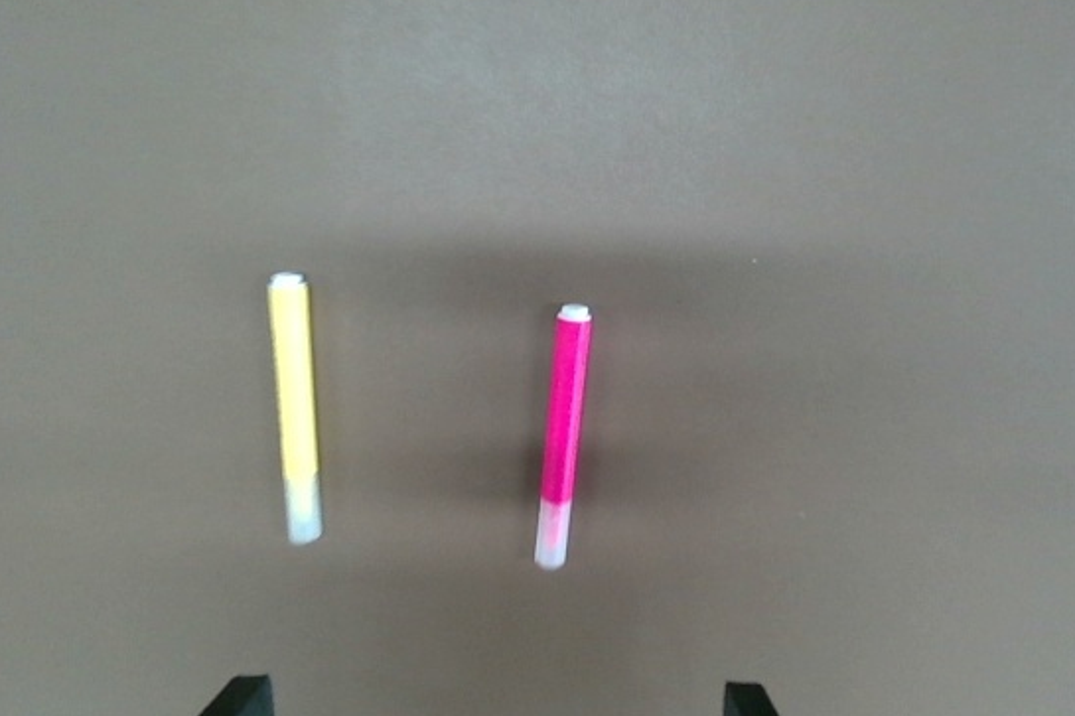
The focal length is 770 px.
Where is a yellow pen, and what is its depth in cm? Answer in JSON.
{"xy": [288, 288], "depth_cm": 34.5}
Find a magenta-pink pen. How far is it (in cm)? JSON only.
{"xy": [571, 365], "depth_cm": 35.5}
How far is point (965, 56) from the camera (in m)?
0.324
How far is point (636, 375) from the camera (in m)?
0.368
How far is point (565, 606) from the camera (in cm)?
40.8
